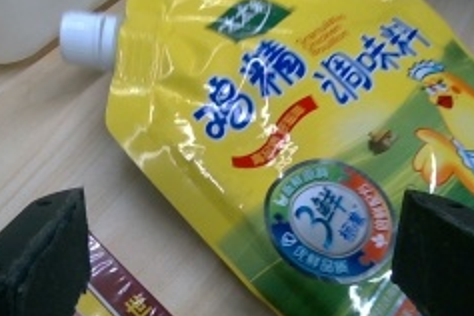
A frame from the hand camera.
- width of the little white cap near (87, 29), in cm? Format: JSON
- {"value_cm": 2.2}
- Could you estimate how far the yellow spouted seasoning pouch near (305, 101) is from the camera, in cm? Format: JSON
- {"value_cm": 15.6}
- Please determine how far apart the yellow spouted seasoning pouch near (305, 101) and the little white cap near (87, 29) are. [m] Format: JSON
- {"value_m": 0.089}
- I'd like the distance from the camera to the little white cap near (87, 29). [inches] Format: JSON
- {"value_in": 6.7}
